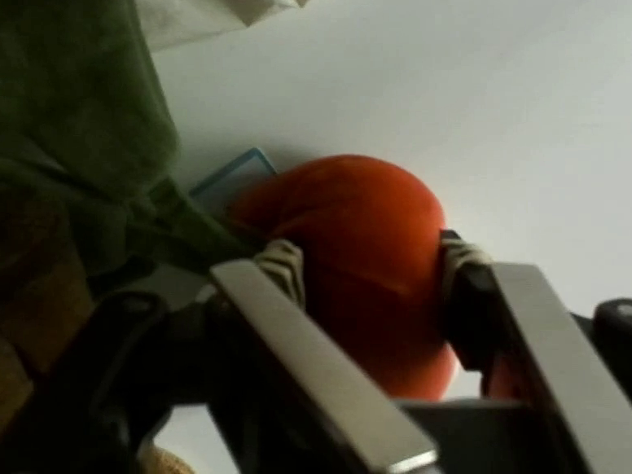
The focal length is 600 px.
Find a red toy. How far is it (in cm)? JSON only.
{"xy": [375, 230], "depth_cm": 15.1}
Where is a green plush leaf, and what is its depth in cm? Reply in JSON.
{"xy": [49, 51], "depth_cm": 16.9}
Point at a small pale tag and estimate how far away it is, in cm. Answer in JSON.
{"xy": [236, 174], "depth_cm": 19.6}
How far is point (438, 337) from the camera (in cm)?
15.0
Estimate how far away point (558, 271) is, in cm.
20.2
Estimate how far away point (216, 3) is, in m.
0.177
